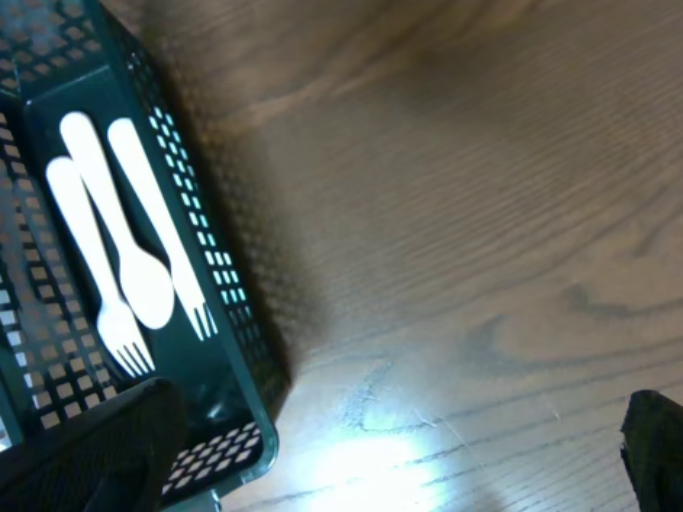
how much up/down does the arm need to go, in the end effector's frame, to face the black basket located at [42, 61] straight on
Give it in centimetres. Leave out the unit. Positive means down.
-6
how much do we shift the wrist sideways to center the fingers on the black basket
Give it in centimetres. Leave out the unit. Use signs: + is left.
23
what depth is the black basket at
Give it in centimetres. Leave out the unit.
30
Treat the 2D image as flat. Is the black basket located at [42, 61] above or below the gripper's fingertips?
above
